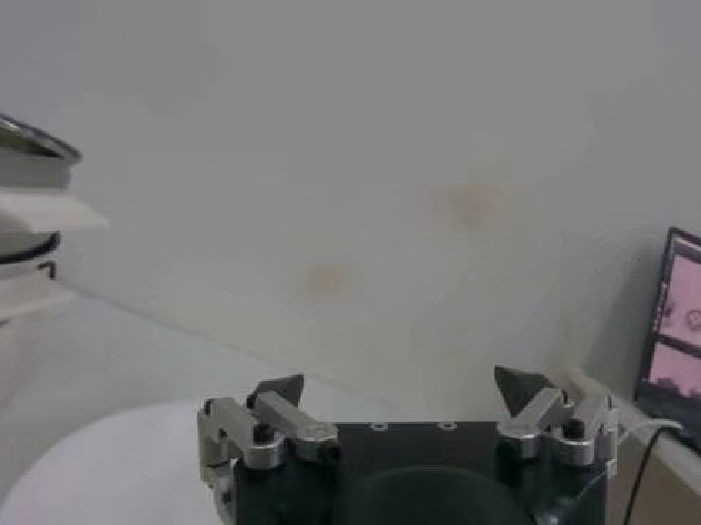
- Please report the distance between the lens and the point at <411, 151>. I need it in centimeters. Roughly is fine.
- 66 centimeters
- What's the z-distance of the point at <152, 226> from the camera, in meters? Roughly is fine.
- 0.67 meters
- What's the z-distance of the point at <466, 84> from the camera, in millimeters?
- 649 millimeters
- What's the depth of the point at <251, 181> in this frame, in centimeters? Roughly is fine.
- 67 centimeters
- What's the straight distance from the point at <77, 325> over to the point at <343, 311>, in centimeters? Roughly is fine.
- 34 centimeters
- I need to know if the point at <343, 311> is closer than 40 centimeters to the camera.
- No
